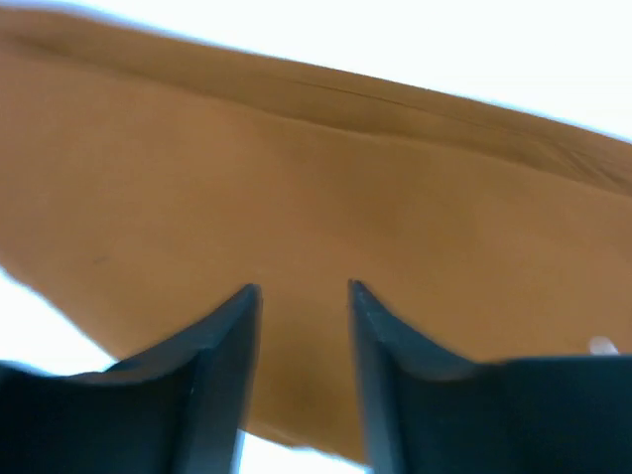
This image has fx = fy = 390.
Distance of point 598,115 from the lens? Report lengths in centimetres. Roughly 26.0 cm from the viewpoint.
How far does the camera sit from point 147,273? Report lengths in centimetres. About 32.3 cm from the camera.
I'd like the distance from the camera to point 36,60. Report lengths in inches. It's roughly 13.6 in from the lens.
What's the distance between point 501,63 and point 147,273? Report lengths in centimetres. Straight line: 31.4 cm.
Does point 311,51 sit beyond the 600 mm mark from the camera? No
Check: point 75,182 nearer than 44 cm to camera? Yes
